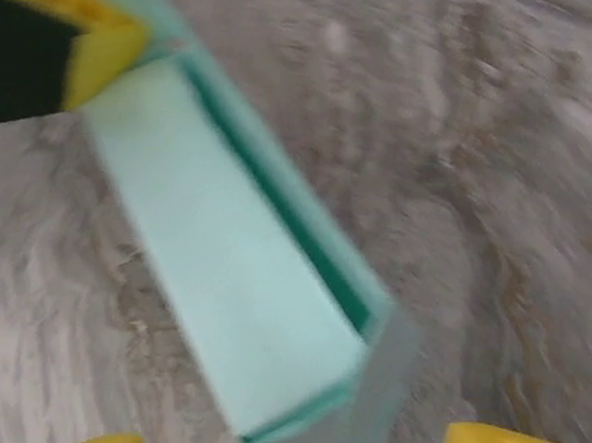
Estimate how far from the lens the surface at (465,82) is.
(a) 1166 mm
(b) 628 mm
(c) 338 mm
(c) 338 mm
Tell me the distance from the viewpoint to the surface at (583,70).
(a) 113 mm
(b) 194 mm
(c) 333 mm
(c) 333 mm
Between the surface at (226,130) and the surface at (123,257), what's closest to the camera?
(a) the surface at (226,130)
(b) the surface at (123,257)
(a) the surface at (226,130)
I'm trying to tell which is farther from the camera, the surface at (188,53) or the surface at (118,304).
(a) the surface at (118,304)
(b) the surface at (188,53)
(a) the surface at (118,304)
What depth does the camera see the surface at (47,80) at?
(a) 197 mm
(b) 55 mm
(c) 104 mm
(a) 197 mm
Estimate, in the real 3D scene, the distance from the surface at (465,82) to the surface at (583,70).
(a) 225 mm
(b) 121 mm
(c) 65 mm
(c) 65 mm
